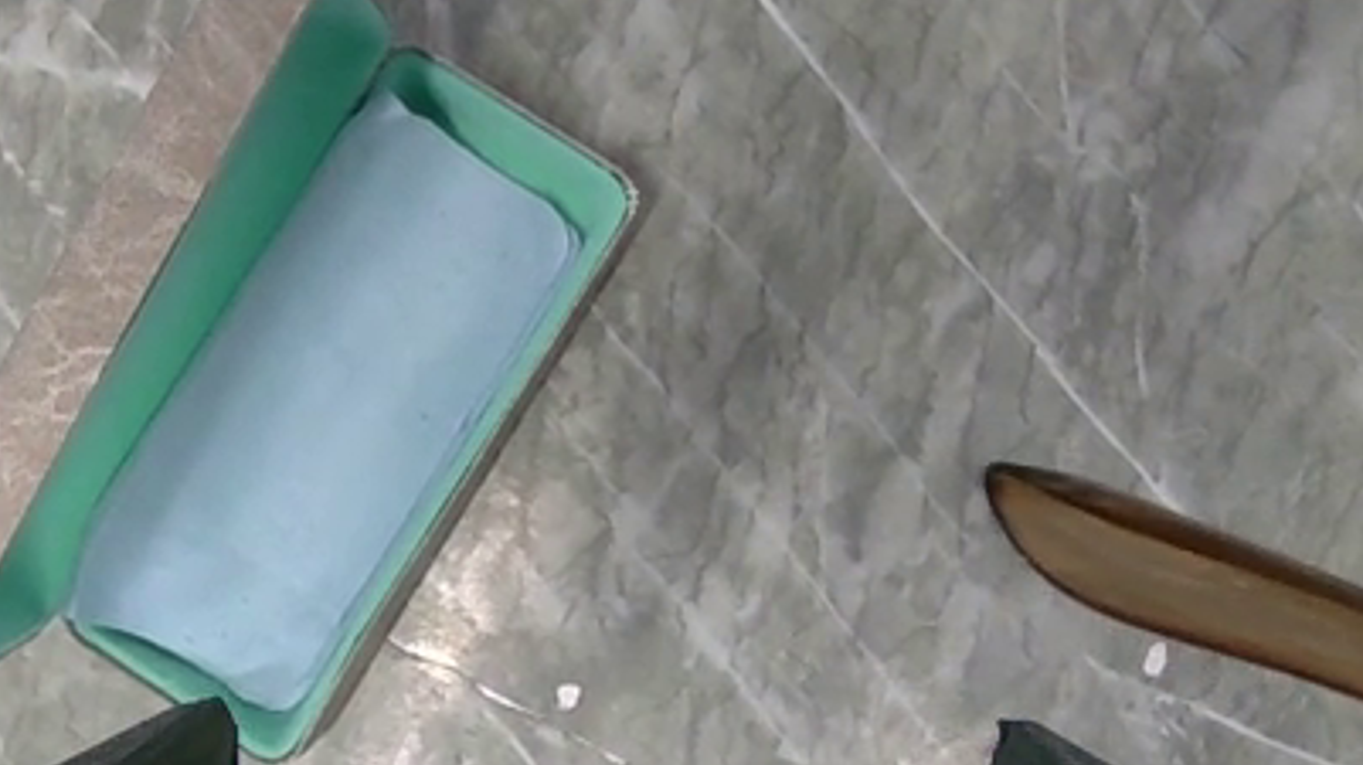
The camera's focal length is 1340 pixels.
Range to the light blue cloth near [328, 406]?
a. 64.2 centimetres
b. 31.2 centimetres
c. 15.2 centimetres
b.

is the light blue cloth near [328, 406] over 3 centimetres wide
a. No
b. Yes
b.

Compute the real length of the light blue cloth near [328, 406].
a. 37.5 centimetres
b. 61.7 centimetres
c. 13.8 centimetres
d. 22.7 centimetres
c.

